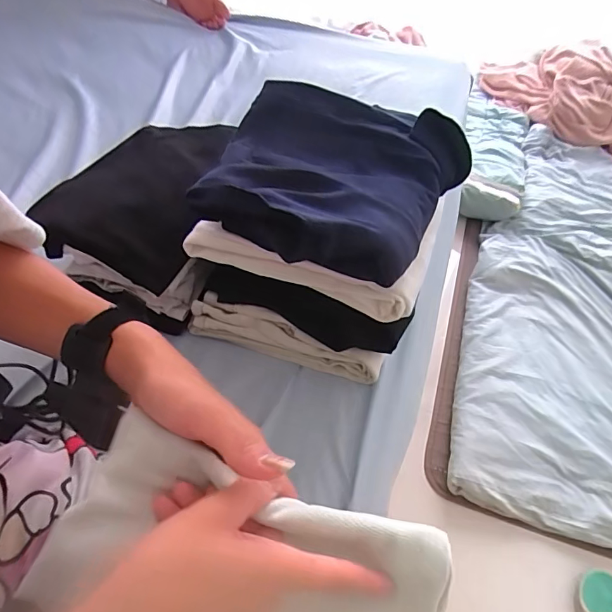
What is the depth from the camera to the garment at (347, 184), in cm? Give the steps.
Edges: (238, 126), (428, 226)
True size across the line of sight ≈ 22.3 cm
Apparent size = √((428 − 238)² + (226 − 126)²) = 215 px
Focal length ≈ 460 px
Depth = focal length × true size ÷ apparent size = 460 × 22.3 ÷ 215 = 47.7 cm
